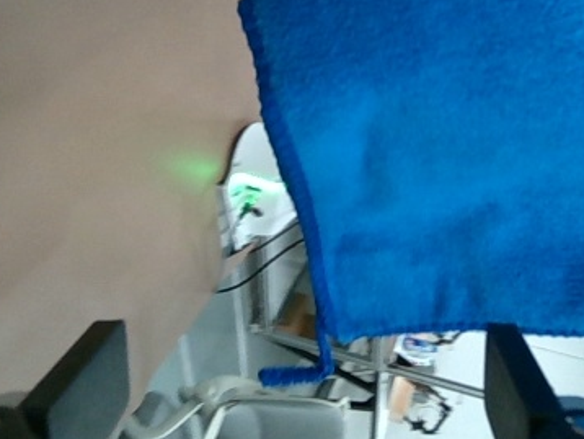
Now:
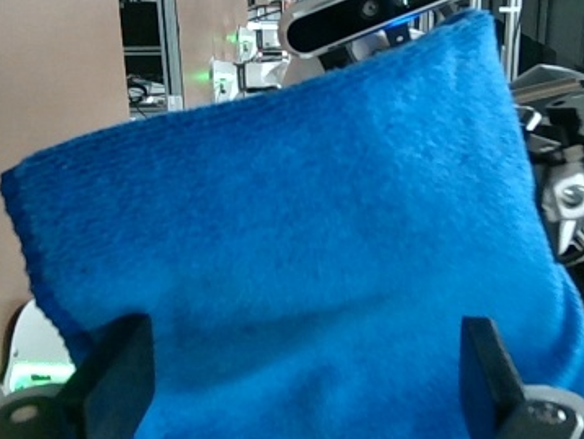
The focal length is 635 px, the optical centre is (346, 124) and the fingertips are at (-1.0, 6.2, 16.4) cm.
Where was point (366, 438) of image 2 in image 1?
[517, 274]
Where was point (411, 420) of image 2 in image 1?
[563, 269]
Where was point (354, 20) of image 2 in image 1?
out of view
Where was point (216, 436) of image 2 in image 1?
[385, 243]
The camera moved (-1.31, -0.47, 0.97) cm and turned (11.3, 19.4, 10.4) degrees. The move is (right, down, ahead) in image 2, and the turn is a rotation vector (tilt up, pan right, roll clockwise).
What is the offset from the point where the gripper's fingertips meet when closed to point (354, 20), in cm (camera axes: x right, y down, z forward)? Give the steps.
Same point in image 1: out of view, so can't triangulate
Estimated depth ≈ 31.9 cm
Right of the camera = (x - centre x) · depth / focal length = (354 - 346) · 31.9 / 635 = 0.4 cm
Down from the camera = (y - centre y) · depth / focal length = (20 - 124) · 31.9 / 635 = -5.2 cm
From the fingertips = (right, down, depth) - fingertips = (0.4, -5.2, 31.9) - (-1.0, 6.2, 16.4) = (1.4, -11.4, 15.5) cm
Is that point where the fingertips would close? no
